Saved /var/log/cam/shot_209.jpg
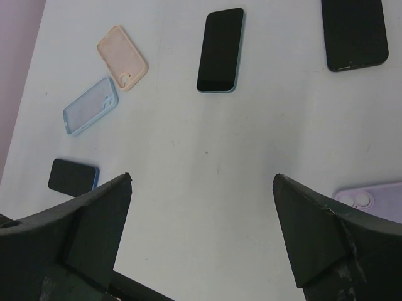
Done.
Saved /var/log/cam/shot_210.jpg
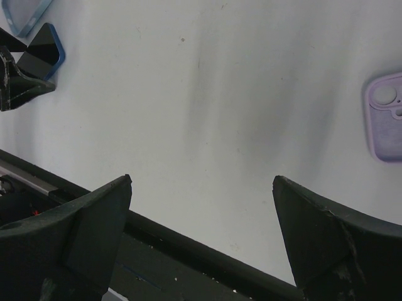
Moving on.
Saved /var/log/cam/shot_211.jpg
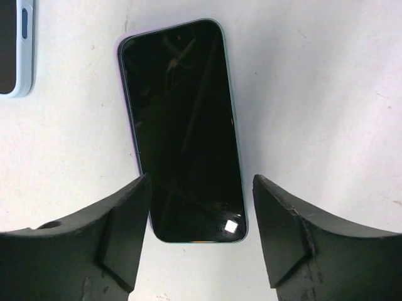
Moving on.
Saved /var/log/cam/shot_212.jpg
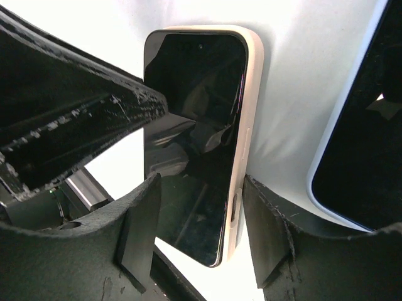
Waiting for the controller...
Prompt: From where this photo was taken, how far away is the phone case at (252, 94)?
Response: ~0.125 metres

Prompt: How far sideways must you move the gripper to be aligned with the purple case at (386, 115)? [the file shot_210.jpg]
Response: 0.158 metres to the right

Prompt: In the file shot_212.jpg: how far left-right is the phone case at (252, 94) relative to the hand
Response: 0.026 metres to the right

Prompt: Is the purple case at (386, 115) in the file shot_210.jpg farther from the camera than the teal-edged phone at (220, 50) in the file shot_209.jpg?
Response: no

